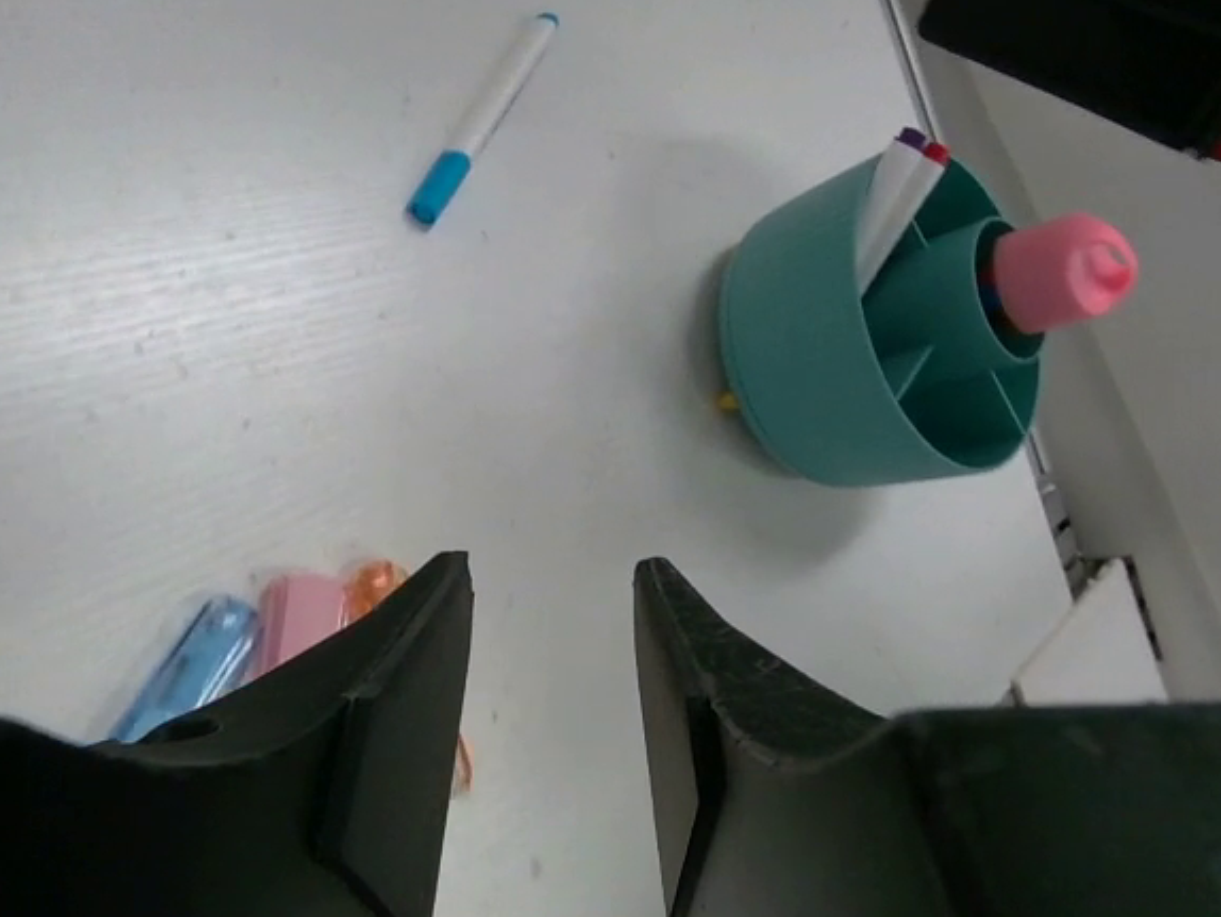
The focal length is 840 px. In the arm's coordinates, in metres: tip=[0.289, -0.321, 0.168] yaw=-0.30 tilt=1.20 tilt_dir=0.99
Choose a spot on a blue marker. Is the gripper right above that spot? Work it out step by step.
Blue marker: pixel (488, 107)
Spot straight below the gripper: (292, 613)
Error right in the picture: about 0.064 m
Error up in the picture: about 0.209 m
Picture right, in the arm's axes = (cos(yaw), sin(yaw)) = (cos(-0.30), sin(-0.30)) = (0.955, -0.296)
Picture up, in the arm's axes = (-sin(yaw), cos(yaw)) = (0.296, 0.955)
Move = error right * picture right + error up * picture up = 0.064 * (0.955, -0.296) + 0.209 * (0.296, 0.955) = (0.123, 0.181) m
Goal = tip + move = (0.289, -0.321) + (0.123, 0.181) = (0.412, -0.140) m
Length of the move = sqrt(0.123^2 + 0.181^2) = 0.219 m
Lined up (within 0.02 m)? 0.219 >= 0.02, so no
